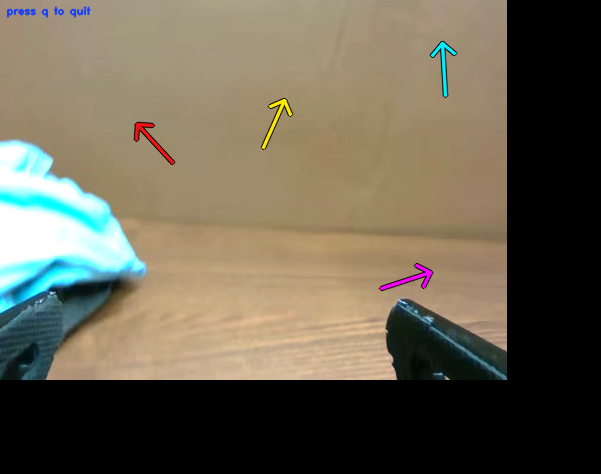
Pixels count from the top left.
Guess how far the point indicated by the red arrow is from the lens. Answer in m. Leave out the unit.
0.552
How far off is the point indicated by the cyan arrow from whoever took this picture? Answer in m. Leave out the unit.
0.577
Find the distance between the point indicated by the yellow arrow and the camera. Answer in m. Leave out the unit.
0.574
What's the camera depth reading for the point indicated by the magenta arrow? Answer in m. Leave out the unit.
0.593
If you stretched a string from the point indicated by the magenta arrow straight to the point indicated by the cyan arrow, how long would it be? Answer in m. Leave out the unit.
0.379
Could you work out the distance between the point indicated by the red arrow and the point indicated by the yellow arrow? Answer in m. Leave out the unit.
0.246
